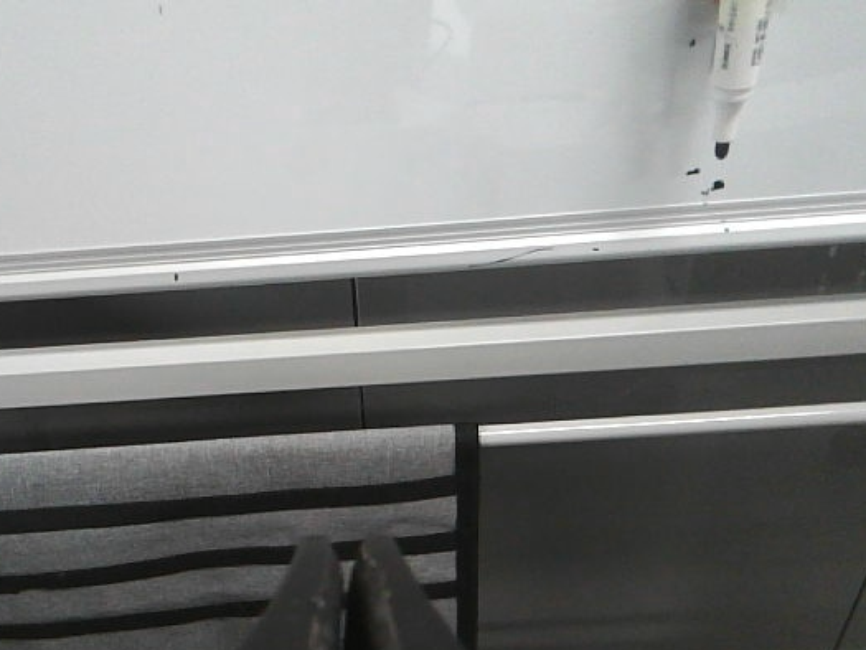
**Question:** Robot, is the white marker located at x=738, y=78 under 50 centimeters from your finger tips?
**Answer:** Yes

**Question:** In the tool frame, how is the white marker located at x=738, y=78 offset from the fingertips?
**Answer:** 12.8 centimeters right, 6.5 centimeters up and 17.8 centimeters forward

